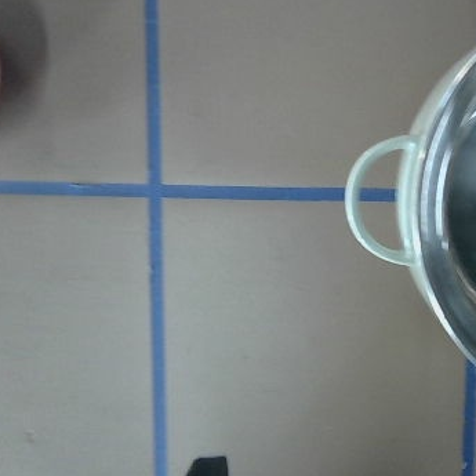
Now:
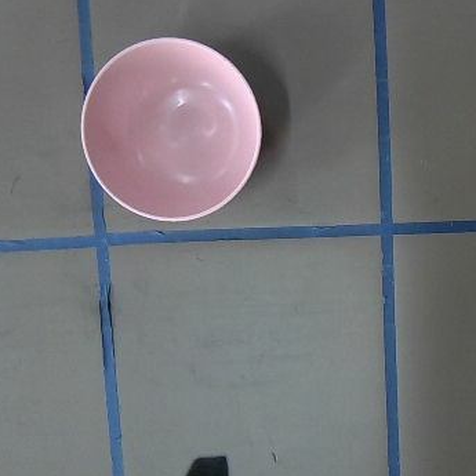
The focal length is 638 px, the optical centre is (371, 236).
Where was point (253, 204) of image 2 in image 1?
[6, 154]
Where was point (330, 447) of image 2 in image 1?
[90, 429]
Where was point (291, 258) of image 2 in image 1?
[48, 218]
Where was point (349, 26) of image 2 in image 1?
out of view
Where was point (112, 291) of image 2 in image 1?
out of view
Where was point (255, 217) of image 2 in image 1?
[8, 169]
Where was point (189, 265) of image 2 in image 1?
out of view
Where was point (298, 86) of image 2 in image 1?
[58, 23]
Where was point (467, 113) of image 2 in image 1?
[247, 65]
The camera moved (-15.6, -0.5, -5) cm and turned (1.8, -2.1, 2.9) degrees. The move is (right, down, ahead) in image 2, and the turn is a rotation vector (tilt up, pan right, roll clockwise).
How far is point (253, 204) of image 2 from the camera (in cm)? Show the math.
Same point in image 1: (6, 154)
Lens distortion: small
Without the rotation = (6, 154) rotated by (-1.8, 2.1, -2.9) degrees = (34, 193)
Shift in x = 34 − 253 = -219 px
Pixels from centre = 34 − 371 = -337 px
Depth = (focal length × move right − pixels from centre × move ahead) / shift = (638 × (-15.6) − (-337) × (-5)) / (-219) = (-9952.8 − 1685) / (-219) = -11637.8 / (-219) = 53.1 cm
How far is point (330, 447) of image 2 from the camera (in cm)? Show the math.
Same point in image 1: (90, 429)
Lens distortion: small
Without the rotation = (90, 429) rotated by (-1.8, 2.1, -2.9) degrees = (125, 461)
Shift in x = 125 − 330 = -205 px
Pixels from centre = 125 − 371 = -246 px
Depth = (focal length × move right − pixels from centre × move ahead) / shift = (638 × (-15.6) − (-246) × (-5)) / (-205) = (-9952.8 − 1230) / (-205) = -11182.8 / (-205) = 54.6 cm
